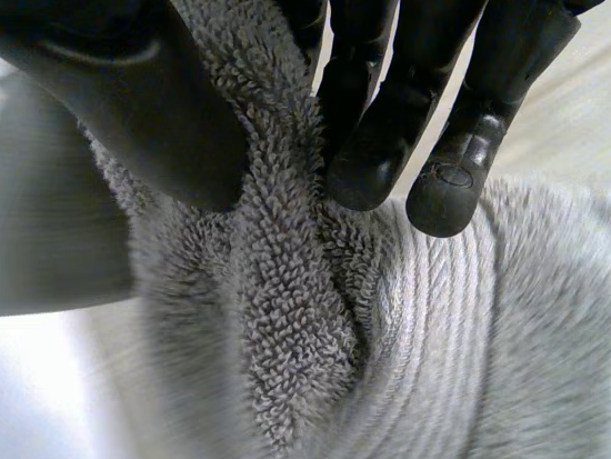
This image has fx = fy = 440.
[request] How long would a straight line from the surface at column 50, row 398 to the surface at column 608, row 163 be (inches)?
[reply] 28.6
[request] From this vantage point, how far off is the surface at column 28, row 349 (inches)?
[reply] 19.5
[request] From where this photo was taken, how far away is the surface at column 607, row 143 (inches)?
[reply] 22.1
